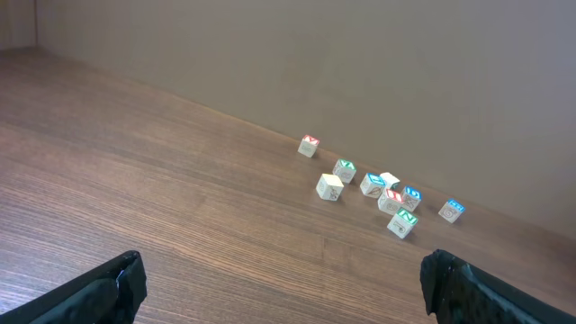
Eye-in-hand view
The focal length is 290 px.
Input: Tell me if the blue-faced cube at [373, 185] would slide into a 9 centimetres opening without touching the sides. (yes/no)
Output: Yes.
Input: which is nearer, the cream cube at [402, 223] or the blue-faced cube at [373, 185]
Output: The cream cube.
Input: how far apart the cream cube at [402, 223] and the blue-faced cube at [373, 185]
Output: 9.1 centimetres.
